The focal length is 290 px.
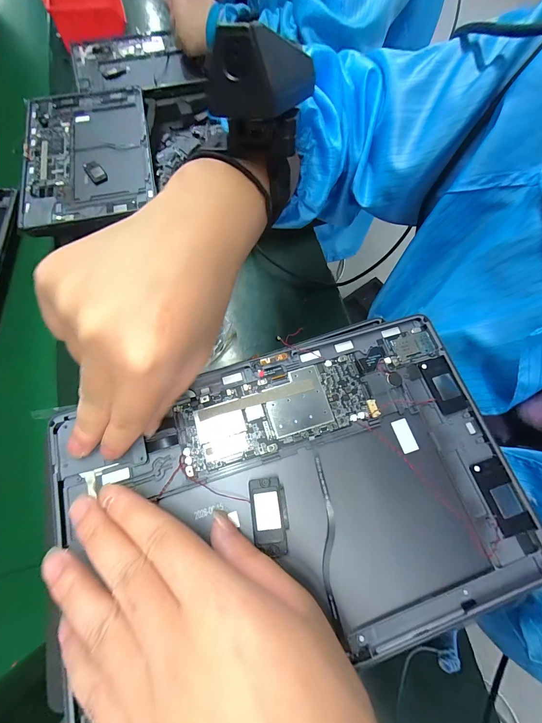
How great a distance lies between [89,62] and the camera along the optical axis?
51.7cm

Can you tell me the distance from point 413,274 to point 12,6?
1551 millimetres

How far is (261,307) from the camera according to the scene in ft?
1.342

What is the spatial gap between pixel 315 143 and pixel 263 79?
97mm

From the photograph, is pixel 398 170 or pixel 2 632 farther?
pixel 2 632

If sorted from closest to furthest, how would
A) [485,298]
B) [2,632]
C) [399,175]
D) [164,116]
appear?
[485,298]
[399,175]
[2,632]
[164,116]

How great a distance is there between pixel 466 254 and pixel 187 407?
0.229m

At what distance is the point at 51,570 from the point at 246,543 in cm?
8.9

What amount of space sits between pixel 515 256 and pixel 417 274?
92 millimetres

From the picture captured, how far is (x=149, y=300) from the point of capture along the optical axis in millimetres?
118

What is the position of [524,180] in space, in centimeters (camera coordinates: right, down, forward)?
(16.2, -11.6, 18.6)

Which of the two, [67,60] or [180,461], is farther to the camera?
[67,60]

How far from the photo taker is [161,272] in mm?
127

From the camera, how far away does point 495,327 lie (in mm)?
191

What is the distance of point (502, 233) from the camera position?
0.624 ft

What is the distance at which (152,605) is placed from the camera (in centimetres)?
11.4

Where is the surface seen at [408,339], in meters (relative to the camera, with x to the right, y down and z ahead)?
(0.096, -0.016, 0.204)

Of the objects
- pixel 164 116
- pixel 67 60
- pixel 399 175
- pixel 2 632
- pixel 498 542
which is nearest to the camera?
pixel 498 542

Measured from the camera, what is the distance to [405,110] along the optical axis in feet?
0.691

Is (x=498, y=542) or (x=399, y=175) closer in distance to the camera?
(x=498, y=542)

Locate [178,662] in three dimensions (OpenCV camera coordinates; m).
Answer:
(-0.032, 0.103, 0.101)

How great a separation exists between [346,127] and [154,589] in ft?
0.964

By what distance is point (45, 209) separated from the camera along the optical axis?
1.217 feet
